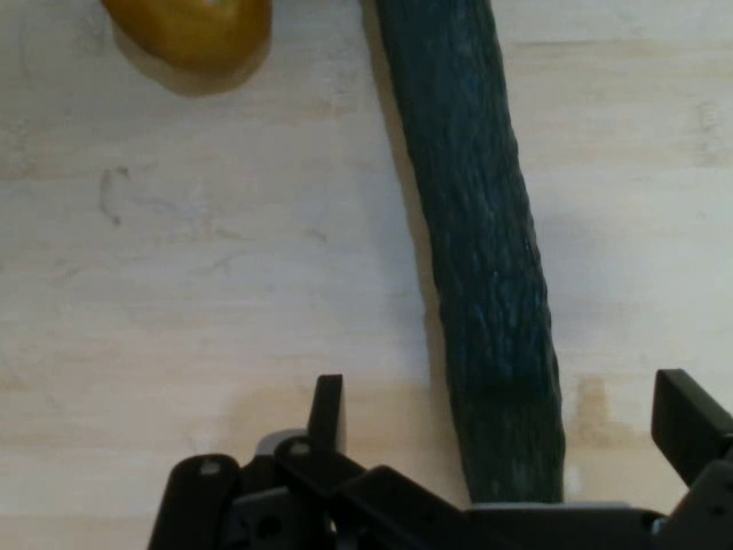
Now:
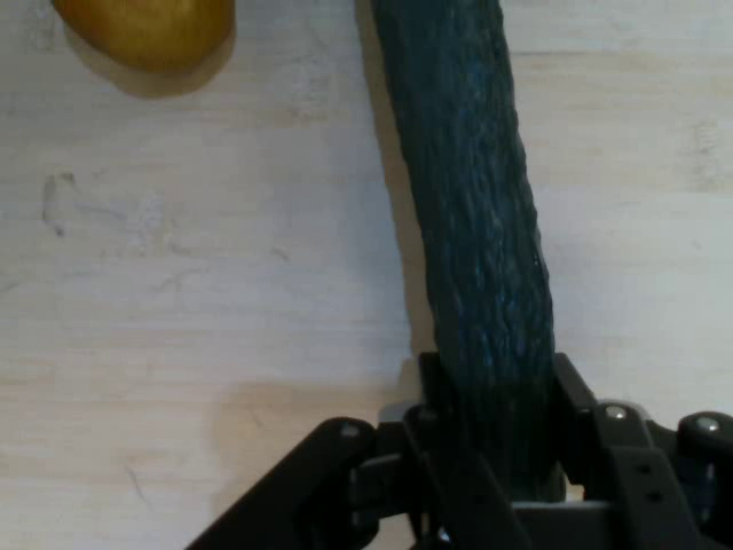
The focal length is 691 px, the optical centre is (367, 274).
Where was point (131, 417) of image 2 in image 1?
[188, 387]
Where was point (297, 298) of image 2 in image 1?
[335, 275]
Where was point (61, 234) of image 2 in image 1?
[118, 222]
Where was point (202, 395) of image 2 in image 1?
[252, 365]
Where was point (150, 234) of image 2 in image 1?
[199, 220]
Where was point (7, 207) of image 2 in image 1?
[67, 200]
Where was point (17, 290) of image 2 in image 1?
[80, 275]
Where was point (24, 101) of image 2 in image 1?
[79, 102]
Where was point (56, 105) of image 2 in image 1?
[109, 105]
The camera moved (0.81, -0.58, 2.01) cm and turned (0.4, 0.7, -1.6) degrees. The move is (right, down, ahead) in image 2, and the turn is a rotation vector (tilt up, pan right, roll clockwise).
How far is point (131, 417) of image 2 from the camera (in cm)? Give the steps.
Match in image 1: (188, 387)
Lens distortion: small
Corrected for the turn = (188, 387) rotated by (-0.4, -0.7, 1.6) degrees = (176, 387)
Disparity in x = 176 - 131 = 45 px
Pixels from centre = 176 - 367 = -191 px
Depth = (focal length * move right - pixels from centre * move ahead) / disparity = (691 * 0.81 - (-191) * 2.01) / 45 = (559.71 - (-383.91)) / 45 = 943.62 / 45 = 21.0 cm
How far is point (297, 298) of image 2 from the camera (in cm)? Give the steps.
Match in image 1: (335, 275)
Lens distortion: small
Corrected for the turn = (335, 275) rotated by (-0.4, -0.7, 1.6) degrees = (326, 279)
Disparity in x = 326 - 297 = 29 px
Pixels from centre = 326 - 367 = -41 px
Depth = (focal length * move right - pixels from centre * move ahead) / disparity = (691 * 0.81 - (-41) * 2.01) / 29 = (559.71 - (-82.41)) / 29 = 642.12 / 29 = 22.1 cm
